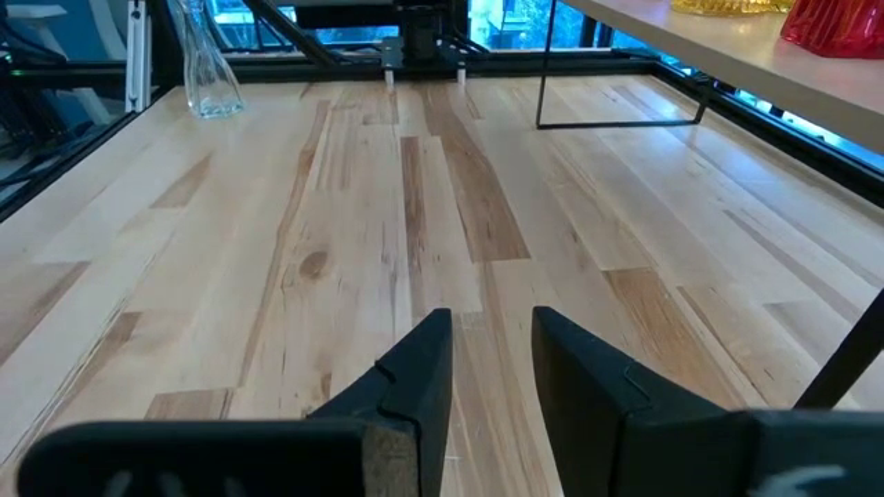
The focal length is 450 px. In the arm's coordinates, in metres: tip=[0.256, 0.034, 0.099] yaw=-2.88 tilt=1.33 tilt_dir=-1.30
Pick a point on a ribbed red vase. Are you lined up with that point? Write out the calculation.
Ribbed red vase: pixel (833, 26)
Spot straight below the gripper: below the image
Error right in the image ≈ 0.170 m
Error up in the image ≈ 0.155 m
Image right, in the arm's axes = (cos(yaw), sin(yaw)) = (cos(-2.88), sin(-2.88)) = (-0.966, -0.259)
Image up, in the arm's axes = (-sin(yaw), cos(yaw)) = (0.259, -0.966)
Move = error right × image right + error up × image up = 0.170 × (-0.966, -0.259) + 0.155 × (0.259, -0.966) = (-0.124, -0.194) m
Goal = tip + move = (0.256, 0.034) + (-0.124, -0.194) = (0.132, -0.160) m
Distance to move = √((-0.124)² + (-0.194)²) = 0.230 m
Lined up (within 0.02 m)? 0.230 ≥ 0.02, so no
